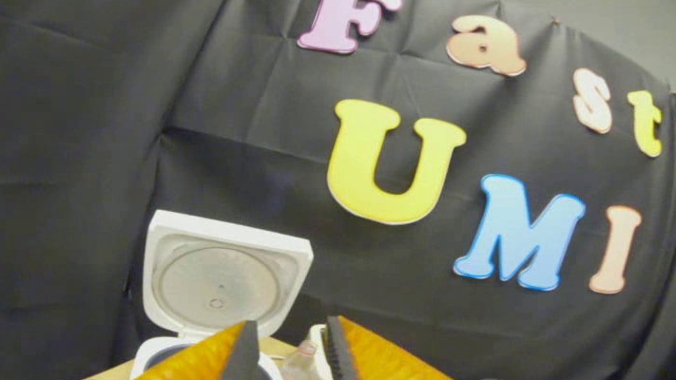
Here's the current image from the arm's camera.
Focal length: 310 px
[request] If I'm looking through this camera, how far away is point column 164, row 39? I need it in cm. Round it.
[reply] Roughly 73 centimeters.
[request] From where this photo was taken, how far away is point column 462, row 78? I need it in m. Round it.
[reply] Its depth is about 0.79 meters.
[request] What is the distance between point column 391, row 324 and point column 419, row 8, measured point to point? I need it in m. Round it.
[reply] It comes to 1.13 meters.
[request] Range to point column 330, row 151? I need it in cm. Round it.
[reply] I'd say 81 centimeters.
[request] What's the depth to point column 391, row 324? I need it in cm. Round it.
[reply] It's roughly 76 centimeters from the lens.
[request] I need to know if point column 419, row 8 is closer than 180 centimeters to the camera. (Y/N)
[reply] Y
